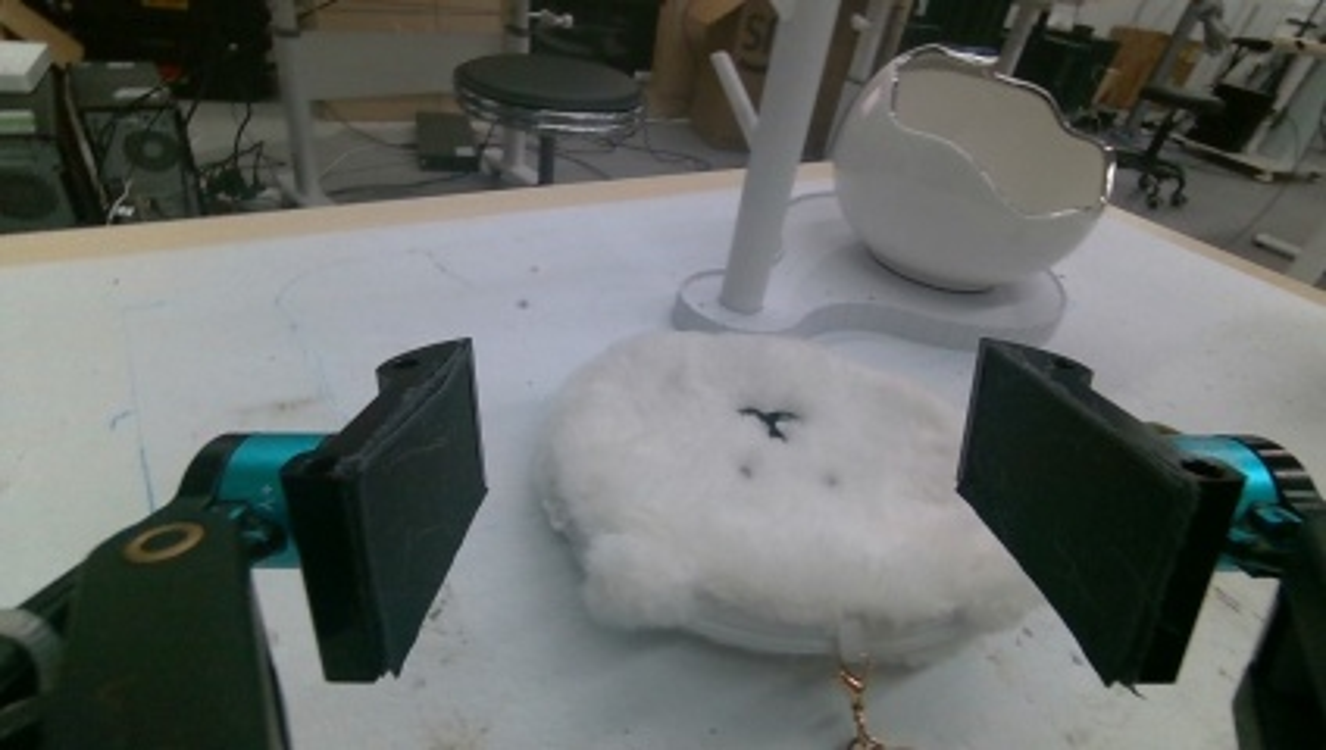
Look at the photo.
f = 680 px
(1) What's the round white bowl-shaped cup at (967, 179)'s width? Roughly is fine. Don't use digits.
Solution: Five inches
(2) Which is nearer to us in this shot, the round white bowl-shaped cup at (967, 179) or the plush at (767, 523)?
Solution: The plush
